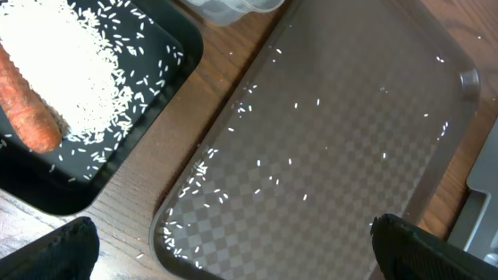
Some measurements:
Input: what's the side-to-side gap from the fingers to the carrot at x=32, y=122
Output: left by 15.2 centimetres
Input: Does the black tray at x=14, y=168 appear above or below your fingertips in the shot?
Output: above
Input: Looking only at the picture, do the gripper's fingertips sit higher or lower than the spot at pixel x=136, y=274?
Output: higher
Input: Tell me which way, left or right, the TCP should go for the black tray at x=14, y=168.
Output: left
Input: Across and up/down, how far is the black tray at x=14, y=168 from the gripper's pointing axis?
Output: left by 17.8 centimetres, down by 6.1 centimetres
